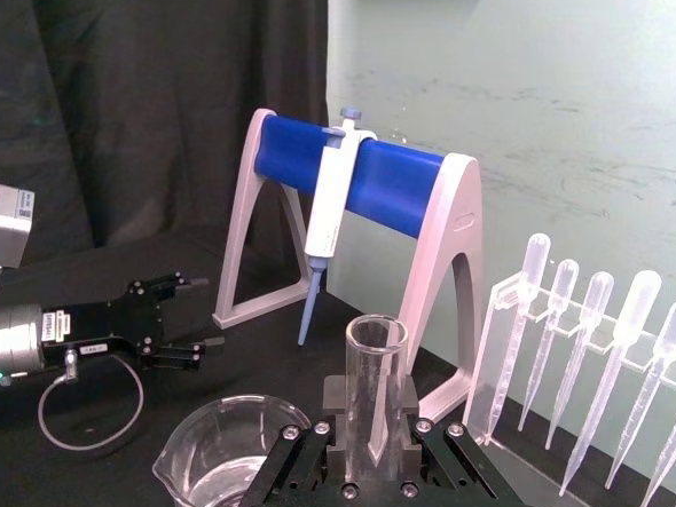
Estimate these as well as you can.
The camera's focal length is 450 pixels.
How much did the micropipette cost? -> The photo can't show what the micropipette cost.
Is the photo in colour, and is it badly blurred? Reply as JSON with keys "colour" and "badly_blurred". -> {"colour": true, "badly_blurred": false}
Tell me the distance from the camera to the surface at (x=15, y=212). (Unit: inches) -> I'd estimate 11.2 inches.
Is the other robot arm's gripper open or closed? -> Open
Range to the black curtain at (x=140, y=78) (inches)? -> Close to 28.8 inches.
